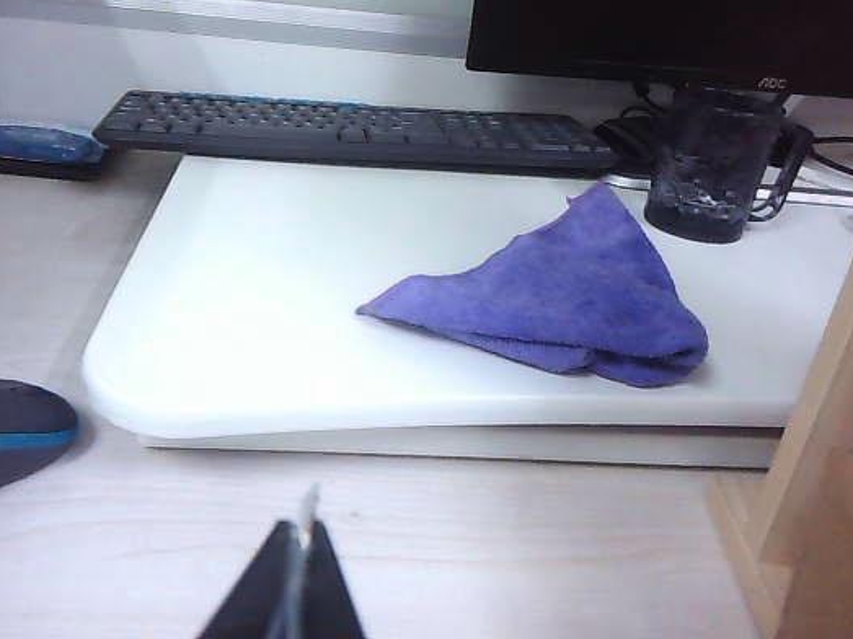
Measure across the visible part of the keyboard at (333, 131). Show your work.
Real size ≈ 43.2 cm
Edges: (105, 118), (609, 148)
Size in pixels = √((609 - 105)² + (148 - 118)²) = 505 px
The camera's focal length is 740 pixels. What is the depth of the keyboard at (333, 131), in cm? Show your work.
Depth = focal length × real size / size in pixels = 740 × 43.2 / 505 = 63.3 cm
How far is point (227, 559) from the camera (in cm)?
32.3
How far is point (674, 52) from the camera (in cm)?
64.9
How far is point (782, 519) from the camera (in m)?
0.323
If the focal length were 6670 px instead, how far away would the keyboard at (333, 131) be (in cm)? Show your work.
Depth = focal length × real size / size in pixels = 6670 × 43.2 / 505 = 570.6 cm
